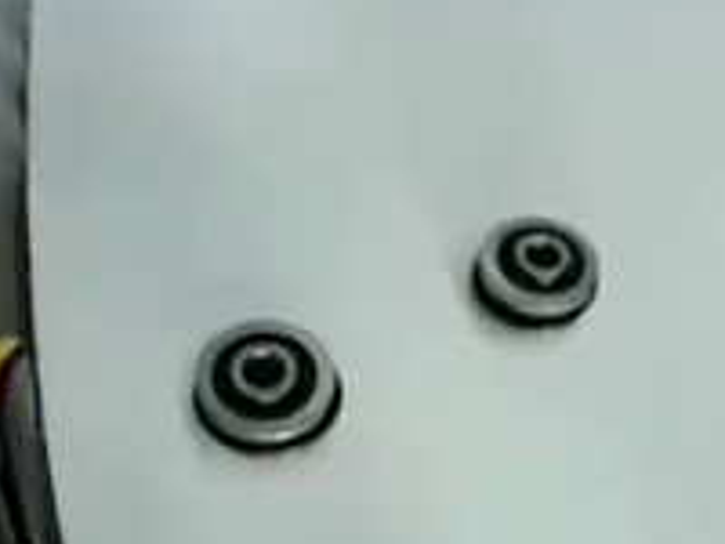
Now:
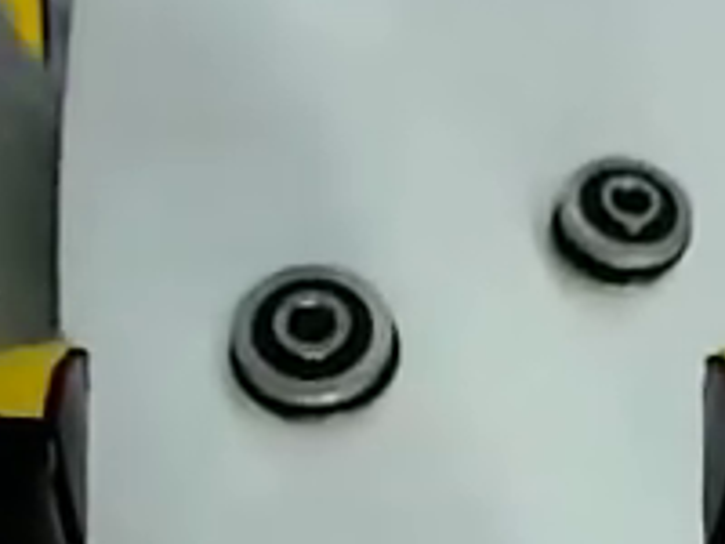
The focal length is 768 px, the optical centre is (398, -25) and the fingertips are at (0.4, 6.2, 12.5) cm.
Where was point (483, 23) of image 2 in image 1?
[411, 83]
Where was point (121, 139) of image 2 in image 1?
[81, 198]
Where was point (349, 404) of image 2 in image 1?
[300, 440]
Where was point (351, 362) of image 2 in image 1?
[299, 404]
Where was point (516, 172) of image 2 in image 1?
[442, 222]
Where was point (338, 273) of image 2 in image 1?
[286, 327]
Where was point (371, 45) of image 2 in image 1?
[303, 98]
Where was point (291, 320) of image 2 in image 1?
[246, 369]
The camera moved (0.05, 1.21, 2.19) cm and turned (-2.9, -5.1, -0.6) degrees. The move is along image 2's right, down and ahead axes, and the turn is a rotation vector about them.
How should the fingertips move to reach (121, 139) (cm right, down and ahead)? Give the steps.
Match in image 1: (81, 198)
Lens distortion: too large to triangulate
Depth by eye ≈ 24.9 cm
Right of the camera ≈ -9.6 cm
Down from the camera ≈ 5.7 cm
From the fingertips = (right, down, depth) - fingertips = (-9.6, 5.7, 24.9) - (0.4, 6.2, 12.5) = (-10.0, -0.5, 12.4) cm
Is that point where the fingertips would close? no
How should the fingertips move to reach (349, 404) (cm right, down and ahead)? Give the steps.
Match in image 1: (300, 440)
Lens distortion: too large to triangulate
Depth by eye ≈ 16.9 cm
Right of the camera ≈ -1.2 cm
Down from the camera ≈ 10.6 cm
From the fingertips = (right, down, depth) - fingertips = (-1.2, 10.6, 16.9) - (0.4, 6.2, 12.5) = (-1.6, 4.4, 4.4) cm
Is that point where the fingertips would close? no
